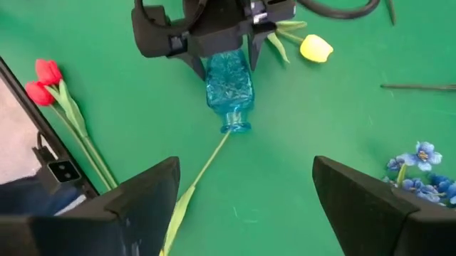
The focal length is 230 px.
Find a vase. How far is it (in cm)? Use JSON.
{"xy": [229, 89], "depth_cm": 34.8}
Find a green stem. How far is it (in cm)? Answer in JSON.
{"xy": [203, 171], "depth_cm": 39.0}
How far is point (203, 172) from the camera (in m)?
0.39
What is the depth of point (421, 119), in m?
0.36
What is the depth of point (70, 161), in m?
0.41
